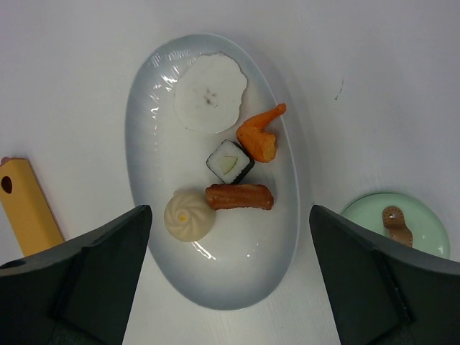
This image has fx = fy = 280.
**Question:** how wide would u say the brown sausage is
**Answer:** approx. 25 millimeters

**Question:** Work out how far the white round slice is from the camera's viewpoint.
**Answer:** approx. 329 millimeters

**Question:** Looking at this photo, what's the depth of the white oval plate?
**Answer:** approx. 333 millimeters

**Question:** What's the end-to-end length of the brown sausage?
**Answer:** approx. 75 millimeters

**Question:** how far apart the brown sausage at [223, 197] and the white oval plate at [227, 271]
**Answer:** approx. 92 millimeters

